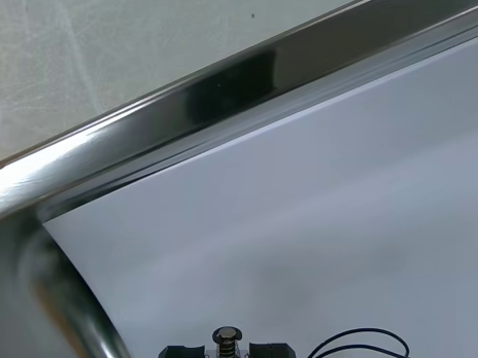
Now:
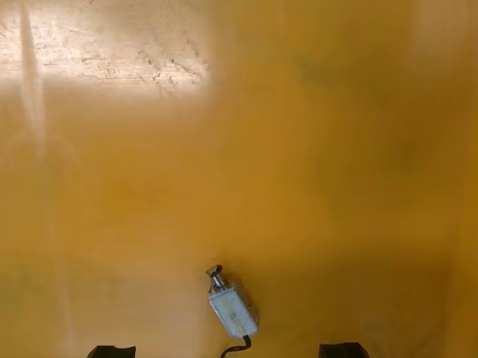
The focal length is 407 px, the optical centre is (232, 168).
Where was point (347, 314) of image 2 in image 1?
out of view
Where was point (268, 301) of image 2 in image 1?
out of view
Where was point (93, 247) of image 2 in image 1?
out of view
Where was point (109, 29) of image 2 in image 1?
out of view
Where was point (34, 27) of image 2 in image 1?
out of view
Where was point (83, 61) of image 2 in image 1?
out of view
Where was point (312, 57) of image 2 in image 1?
out of view
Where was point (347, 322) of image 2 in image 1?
out of view
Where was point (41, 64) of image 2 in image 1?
out of view
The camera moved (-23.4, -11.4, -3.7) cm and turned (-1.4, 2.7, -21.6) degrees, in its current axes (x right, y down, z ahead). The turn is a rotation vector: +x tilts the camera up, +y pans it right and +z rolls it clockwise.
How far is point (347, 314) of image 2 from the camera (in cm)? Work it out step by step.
In image 1: out of view, so can't triangulate
Depth ~ 15.6 cm
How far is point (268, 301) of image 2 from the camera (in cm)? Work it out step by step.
In image 1: out of view, so can't triangulate
Depth ~ 15.6 cm
